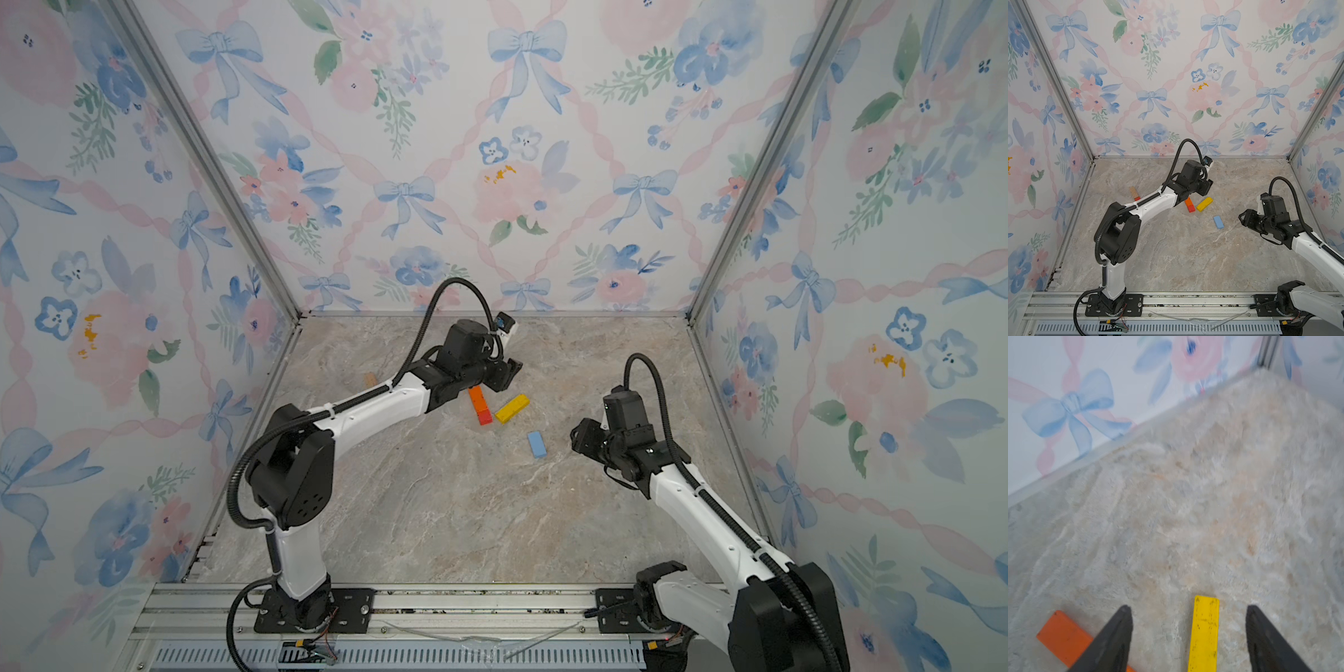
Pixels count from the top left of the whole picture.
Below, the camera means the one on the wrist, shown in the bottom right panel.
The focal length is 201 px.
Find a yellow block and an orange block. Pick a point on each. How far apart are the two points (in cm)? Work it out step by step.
Yellow block: pixel (1203, 633), depth ≈ 22.2 cm
Orange block: pixel (1062, 637), depth ≈ 21.8 cm
Difference across the image ≈ 15.4 cm
Depth difference = 22.2 − 21.8 = 0.4 cm
Distance = √(difference across the image² + depth difference²) = √(15.4² + 0.4²) = 15.4 cm
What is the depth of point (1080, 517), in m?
0.30
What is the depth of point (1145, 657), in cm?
22.3
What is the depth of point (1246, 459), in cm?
36.5
